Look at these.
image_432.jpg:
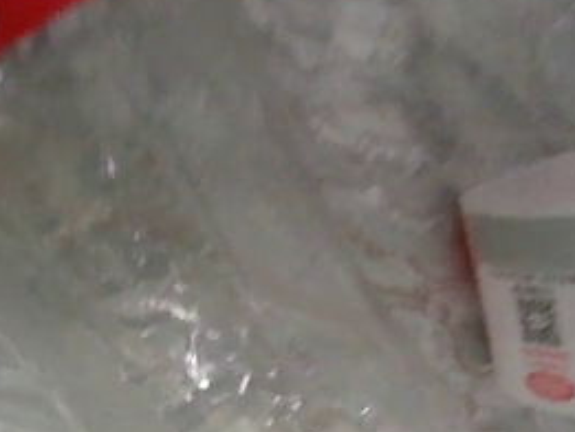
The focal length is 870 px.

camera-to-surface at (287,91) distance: 18.8 centimeters.
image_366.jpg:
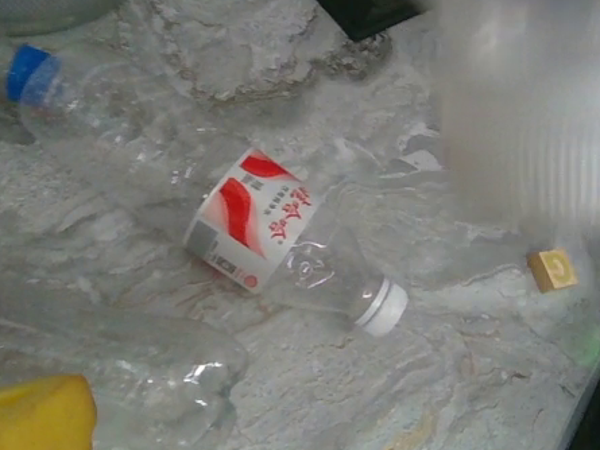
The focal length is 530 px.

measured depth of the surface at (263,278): 27.4 centimeters.
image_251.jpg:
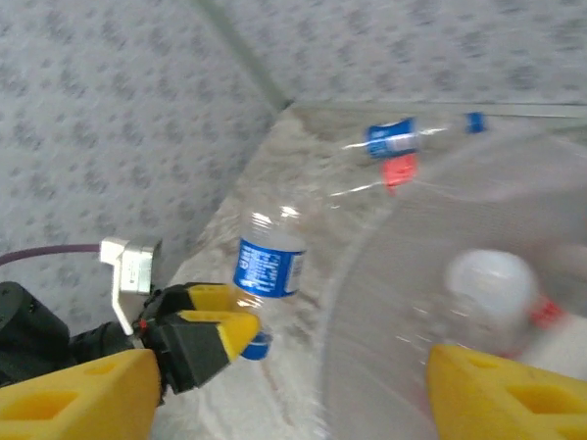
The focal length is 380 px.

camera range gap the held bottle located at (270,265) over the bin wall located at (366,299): 5.3 centimeters.
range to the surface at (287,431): 50.1 centimeters.
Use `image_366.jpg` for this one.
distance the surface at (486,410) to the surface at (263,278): 17.7 centimeters.
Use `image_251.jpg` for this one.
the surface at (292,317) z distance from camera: 59.1 centimeters.
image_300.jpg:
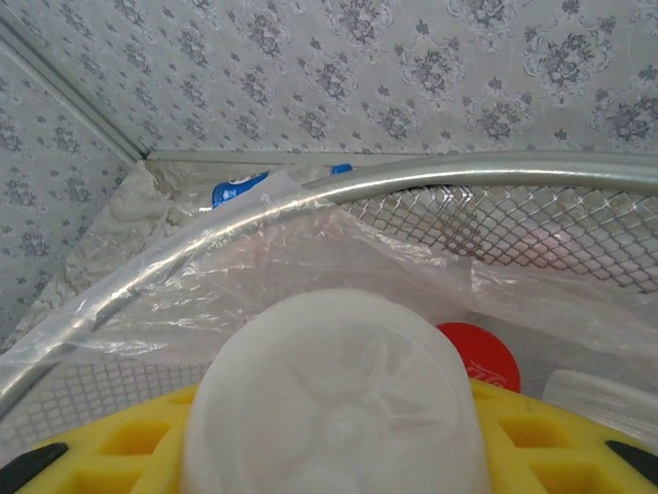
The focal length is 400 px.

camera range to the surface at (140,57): 54.6 centimeters.
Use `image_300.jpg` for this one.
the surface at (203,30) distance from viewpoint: 46.1 centimeters.
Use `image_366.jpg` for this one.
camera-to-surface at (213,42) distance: 39.1 centimeters.
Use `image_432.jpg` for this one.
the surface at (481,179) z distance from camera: 22.0 centimeters.
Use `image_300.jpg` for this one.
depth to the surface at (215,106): 57.7 centimeters.
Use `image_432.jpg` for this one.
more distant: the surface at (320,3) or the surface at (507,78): The surface at (507,78).
